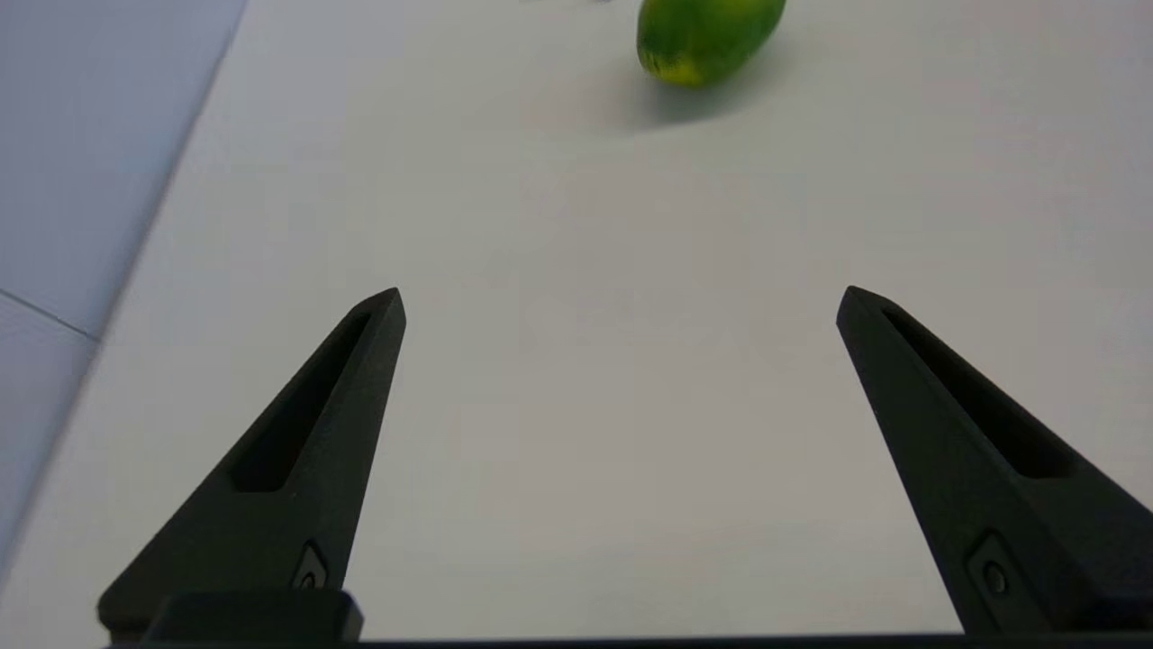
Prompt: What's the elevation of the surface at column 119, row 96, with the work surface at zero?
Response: 4.1 cm

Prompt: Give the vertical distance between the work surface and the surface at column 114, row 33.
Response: 6.0 cm

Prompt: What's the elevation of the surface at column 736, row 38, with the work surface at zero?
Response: 3.4 cm

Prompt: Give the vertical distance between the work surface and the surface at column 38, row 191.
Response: 5.0 cm

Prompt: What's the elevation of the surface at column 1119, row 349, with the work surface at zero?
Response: 0.0 cm

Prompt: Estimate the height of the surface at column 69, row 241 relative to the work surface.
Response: 2.5 cm

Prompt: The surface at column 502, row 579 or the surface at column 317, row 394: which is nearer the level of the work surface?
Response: the surface at column 502, row 579

